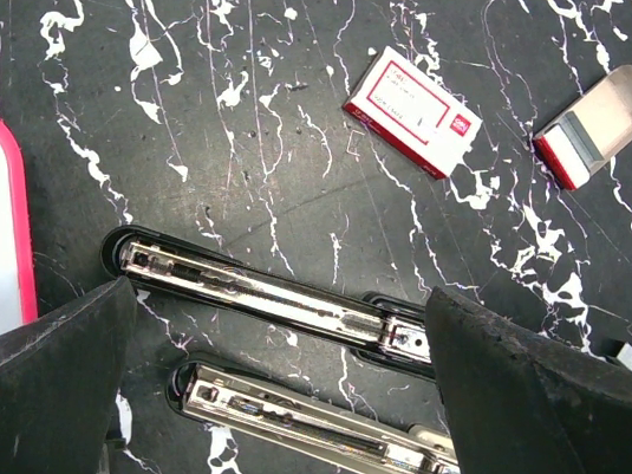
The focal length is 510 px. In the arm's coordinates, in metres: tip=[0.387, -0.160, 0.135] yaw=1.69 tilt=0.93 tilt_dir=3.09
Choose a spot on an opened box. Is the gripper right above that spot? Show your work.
Opened box: at (595, 128)
Spot straight below the gripper: (234, 277)
Error right in the image ≈ 0.220 m
Error up in the image ≈ 0.085 m
Image right, in the arm's axes = (cos(yaw), sin(yaw)) = (cos(1.69), sin(1.69)) = (-0.119, 0.993)
Image up, in the arm's axes = (-sin(yaw), cos(yaw)) = (-0.993, -0.119)
Move = error right × image right + error up × image up = 0.220 × (-0.119, 0.993) + 0.085 × (-0.993, -0.119) = (-0.111, 0.208) m
New position = tip + move = (0.387, -0.160) + (-0.111, 0.208) = (0.276, 0.048) m
Distance to move = √((-0.111)² + 0.208²) = 0.236 m
Lined up (within 0.02 m)? 0.236 ≥ 0.02, so no
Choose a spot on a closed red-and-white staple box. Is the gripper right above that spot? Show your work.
Closed red-and-white staple box: at (410, 111)
Spot straight below the gripper: (234, 277)
Error right in the image ≈ 0.096 m
Error up in the image ≈ 0.086 m
Image right, in the arm's axes = (cos(yaw), sin(yaw)) = (cos(1.69), sin(1.69)) = (-0.119, 0.993)
Image up, in the arm's axes = (-sin(yaw), cos(yaw)) = (-0.993, -0.119)
Move = error right × image right + error up × image up = 0.096 × (-0.119, 0.993) + 0.086 × (-0.993, -0.119) = (-0.097, 0.085) m
New position = tip + move = (0.387, -0.160) + (-0.097, 0.085) = (0.290, -0.075) m
Distance to move = √((-0.097)² + 0.085²) = 0.129 m
Lined up (within 0.02 m)? 0.129 ≥ 0.02, so no
